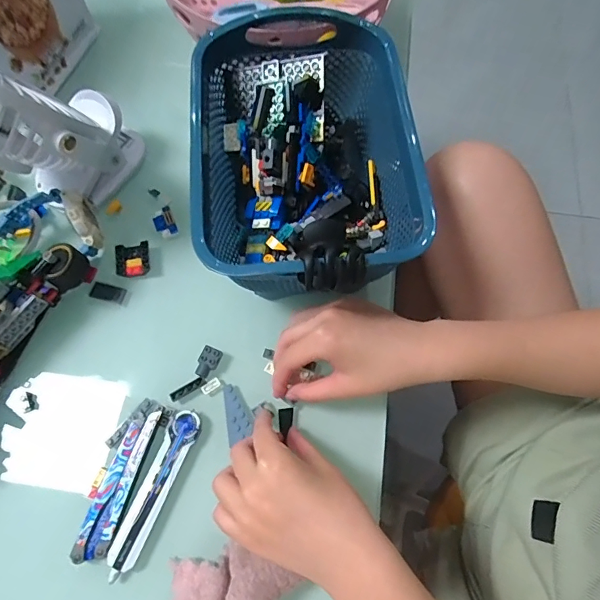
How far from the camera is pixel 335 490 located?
27.8cm

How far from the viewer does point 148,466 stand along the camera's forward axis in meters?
0.338

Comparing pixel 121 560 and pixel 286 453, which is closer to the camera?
pixel 286 453

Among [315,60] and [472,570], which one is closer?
[315,60]

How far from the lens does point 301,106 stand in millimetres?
365

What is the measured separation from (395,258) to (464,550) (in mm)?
349

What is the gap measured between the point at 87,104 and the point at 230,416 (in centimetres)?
32.9

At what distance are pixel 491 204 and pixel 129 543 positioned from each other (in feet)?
1.378

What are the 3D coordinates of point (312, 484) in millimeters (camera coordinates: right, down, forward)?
(8, 117, 273)

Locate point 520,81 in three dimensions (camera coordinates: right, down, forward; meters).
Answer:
(0.717, -0.712, 1.411)

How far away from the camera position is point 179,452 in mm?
345

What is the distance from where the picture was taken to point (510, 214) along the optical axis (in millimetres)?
407

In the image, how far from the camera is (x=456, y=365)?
31.3cm

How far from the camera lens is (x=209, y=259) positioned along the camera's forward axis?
0.968ft

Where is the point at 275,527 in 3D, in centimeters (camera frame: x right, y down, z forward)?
(-1.5, 14.2, 26.7)

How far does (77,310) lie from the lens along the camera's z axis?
402 mm

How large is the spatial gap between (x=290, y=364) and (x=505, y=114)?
1.559m

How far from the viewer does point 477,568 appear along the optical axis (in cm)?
41.5

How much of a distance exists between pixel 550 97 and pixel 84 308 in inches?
61.98

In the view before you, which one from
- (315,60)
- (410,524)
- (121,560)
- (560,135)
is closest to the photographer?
(121,560)

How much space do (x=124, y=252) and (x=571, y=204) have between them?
5.688 feet

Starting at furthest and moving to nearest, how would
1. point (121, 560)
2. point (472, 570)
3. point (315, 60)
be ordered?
point (472, 570)
point (315, 60)
point (121, 560)

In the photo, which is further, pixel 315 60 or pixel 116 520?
pixel 315 60
